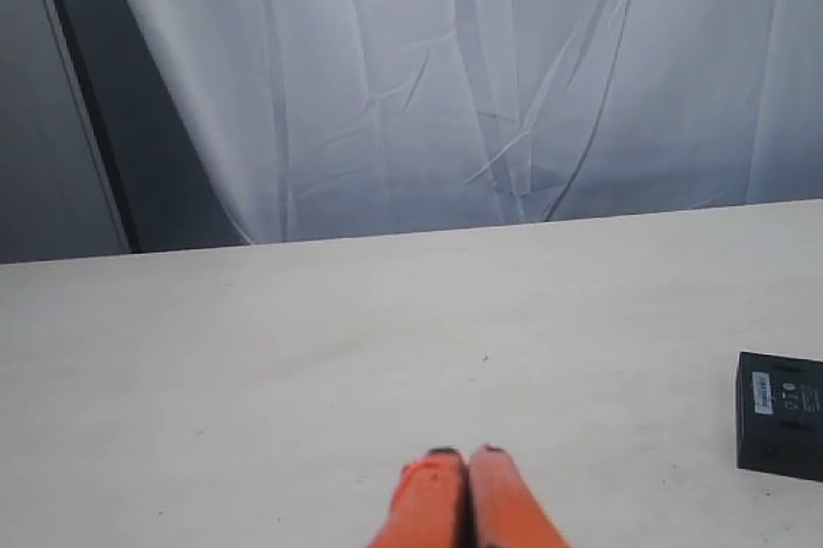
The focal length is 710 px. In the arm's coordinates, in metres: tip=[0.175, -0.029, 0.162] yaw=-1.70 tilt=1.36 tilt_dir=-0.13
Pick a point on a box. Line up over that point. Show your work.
Box: pixel (790, 414)
Spot straight below the gripper: below the picture
Gap right in the picture ≈ 0.178 m
Gap up in the picture ≈ 0.220 m
Picture right, in the arm's axes = (cos(yaw), sin(yaw)) = (cos(-1.70), sin(-1.70)) = (-0.129, -0.992)
Picture up, in the arm's axes = (-sin(yaw), cos(yaw)) = (0.992, -0.129)
Move = gap right × picture right + gap up × picture up = 0.178 × (-0.129, -0.992) + 0.220 × (0.992, -0.129) = (0.195, -0.205) m
New position = tip + move = (0.175, -0.029) + (0.195, -0.205) = (0.370, -0.234) m
Length of the move = √(0.195² + (-0.205)²) = 0.283 m
Lined up already (within 0.02 m)? 0.283 ≥ 0.02, so no
